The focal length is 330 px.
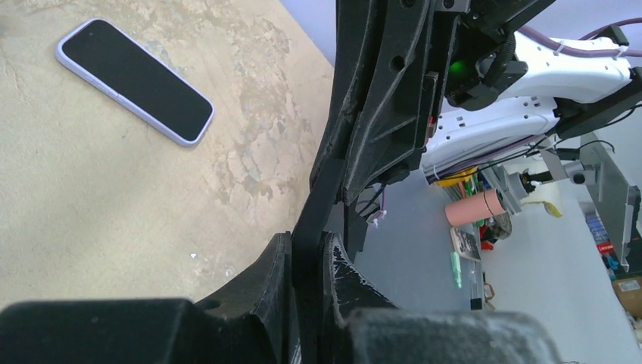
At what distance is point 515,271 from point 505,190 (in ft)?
5.201

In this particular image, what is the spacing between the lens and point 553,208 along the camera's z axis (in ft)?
6.830

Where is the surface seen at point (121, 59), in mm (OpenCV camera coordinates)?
(-215, -132, 338)

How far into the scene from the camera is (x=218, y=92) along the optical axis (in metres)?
0.440

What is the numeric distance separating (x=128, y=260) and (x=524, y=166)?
58.50 inches

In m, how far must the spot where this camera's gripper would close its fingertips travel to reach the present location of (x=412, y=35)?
0.120

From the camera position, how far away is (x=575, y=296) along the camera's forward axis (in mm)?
2204

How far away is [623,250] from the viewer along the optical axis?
61.2 centimetres

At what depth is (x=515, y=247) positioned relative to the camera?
2662 mm

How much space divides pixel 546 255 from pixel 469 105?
2741 mm

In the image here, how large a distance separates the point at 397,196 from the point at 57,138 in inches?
22.42

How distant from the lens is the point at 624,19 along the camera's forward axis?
54.6cm

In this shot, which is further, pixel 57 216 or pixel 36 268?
pixel 57 216

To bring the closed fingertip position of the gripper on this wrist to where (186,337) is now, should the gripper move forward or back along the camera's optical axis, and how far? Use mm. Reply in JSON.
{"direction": "back", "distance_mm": 112}

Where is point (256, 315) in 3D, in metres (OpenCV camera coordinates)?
(-0.013, 0.024, 0.060)

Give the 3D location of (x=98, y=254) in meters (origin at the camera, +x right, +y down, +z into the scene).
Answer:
(-0.193, 0.059, 0.273)

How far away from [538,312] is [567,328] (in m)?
0.184

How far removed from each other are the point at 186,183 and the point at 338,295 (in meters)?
0.322

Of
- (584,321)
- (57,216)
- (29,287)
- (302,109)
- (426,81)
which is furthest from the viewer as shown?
(584,321)

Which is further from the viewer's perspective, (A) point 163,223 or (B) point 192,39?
(B) point 192,39

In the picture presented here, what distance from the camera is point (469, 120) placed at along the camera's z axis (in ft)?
1.532

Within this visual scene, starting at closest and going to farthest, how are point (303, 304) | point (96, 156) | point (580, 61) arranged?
1. point (303, 304)
2. point (96, 156)
3. point (580, 61)

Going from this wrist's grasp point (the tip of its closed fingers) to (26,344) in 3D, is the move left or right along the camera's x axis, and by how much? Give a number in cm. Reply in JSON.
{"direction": "left", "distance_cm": 2.0}

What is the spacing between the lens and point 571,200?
2.624 metres

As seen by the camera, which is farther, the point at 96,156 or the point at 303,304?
the point at 96,156

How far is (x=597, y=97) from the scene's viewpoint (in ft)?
1.273

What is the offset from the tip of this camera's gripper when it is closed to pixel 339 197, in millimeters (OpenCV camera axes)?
(15, -18, 27)
